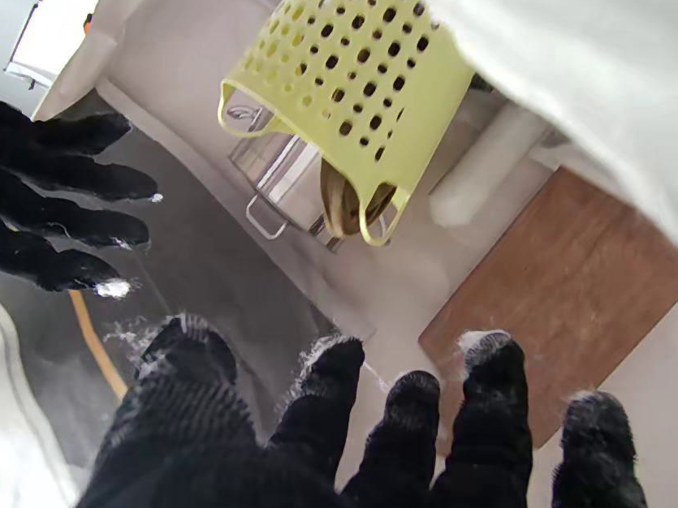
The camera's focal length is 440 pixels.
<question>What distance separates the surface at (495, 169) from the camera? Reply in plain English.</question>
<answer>The camera sees the surface at (495, 169) at a depth of 49.1cm.</answer>
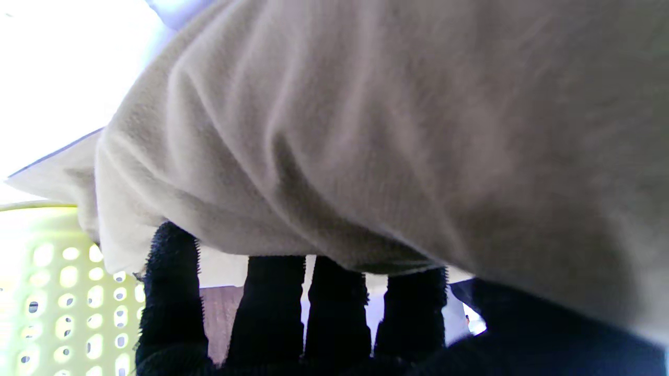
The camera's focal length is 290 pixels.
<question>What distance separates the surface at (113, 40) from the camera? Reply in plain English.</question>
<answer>The camera sees the surface at (113, 40) at a depth of 11.6cm.</answer>
